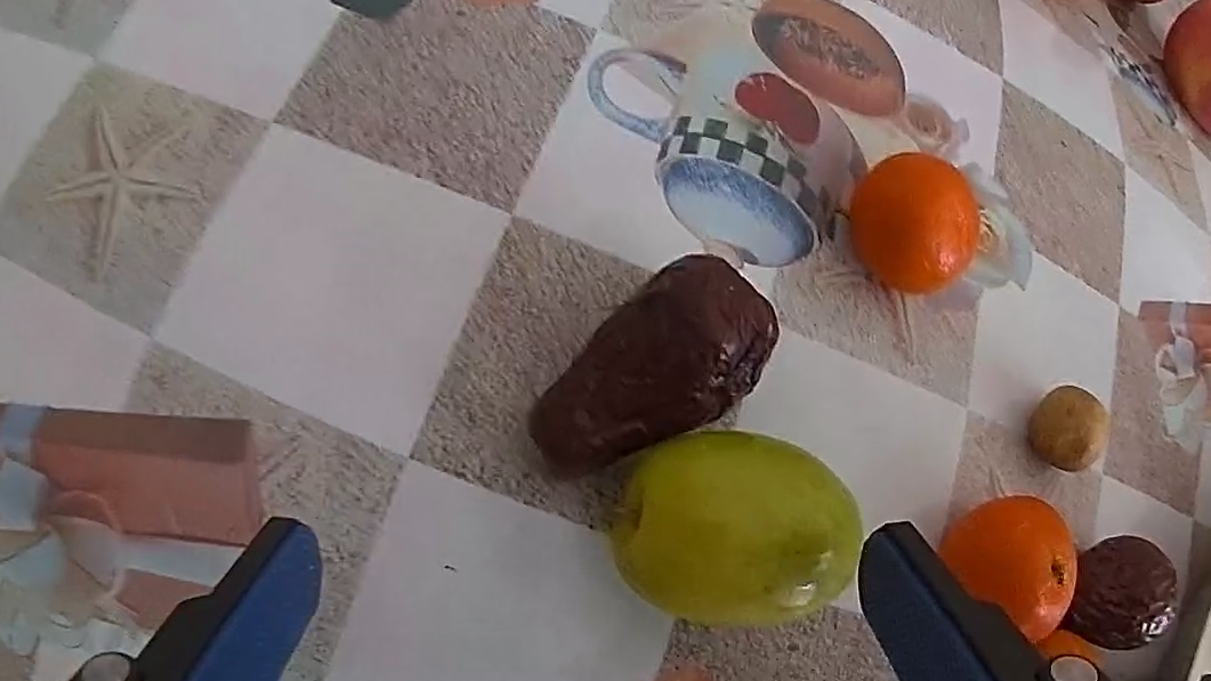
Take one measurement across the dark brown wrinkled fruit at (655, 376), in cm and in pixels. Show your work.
Physical size ≈ 5.6 cm
Opposite edges: (556, 476), (749, 283)
Size in pixels = √((749 − 556)² + (476 − 283)²) = 273 px
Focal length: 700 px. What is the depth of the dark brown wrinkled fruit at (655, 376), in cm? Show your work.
Distance from the camera = focal length × physical size ÷ size in pixels = 700 × 5.6 ÷ 273 = 14.4 cm
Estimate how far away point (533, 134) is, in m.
0.176
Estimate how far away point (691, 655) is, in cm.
14.6
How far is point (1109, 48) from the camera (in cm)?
25.1
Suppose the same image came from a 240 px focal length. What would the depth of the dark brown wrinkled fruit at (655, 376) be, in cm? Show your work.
Distance from the camera = focal length × physical size ÷ size in pixels = 240 × 5.6 ÷ 273 = 4.9 cm
